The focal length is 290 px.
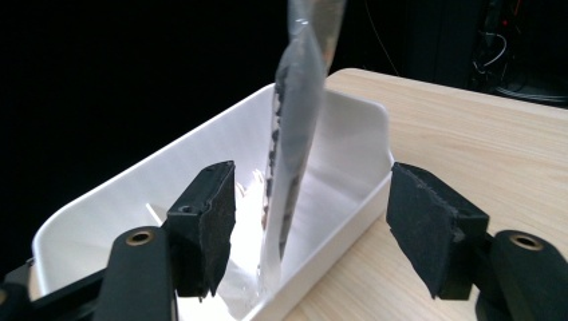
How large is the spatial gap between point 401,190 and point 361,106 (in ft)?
0.510

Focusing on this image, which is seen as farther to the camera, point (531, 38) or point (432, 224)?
point (531, 38)

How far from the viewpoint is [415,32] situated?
3.836 feet

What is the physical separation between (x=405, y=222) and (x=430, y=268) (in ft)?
0.053

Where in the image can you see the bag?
(295,134)

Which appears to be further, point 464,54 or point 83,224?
point 464,54

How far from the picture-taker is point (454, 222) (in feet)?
0.220

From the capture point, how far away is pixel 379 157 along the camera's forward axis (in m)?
0.242

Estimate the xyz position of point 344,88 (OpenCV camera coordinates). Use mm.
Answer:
(92, -107, 437)

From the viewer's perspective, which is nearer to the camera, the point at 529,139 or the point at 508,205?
the point at 508,205

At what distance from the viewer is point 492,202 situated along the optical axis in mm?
238

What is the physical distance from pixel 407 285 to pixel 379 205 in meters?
0.061

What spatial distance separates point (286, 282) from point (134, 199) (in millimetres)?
148

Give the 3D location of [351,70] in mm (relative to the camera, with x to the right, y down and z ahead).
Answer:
(112, -148, 479)

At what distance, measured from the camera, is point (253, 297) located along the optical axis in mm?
222

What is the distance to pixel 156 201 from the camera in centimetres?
25.4

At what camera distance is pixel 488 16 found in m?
1.273

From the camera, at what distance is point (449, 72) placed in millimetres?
1181
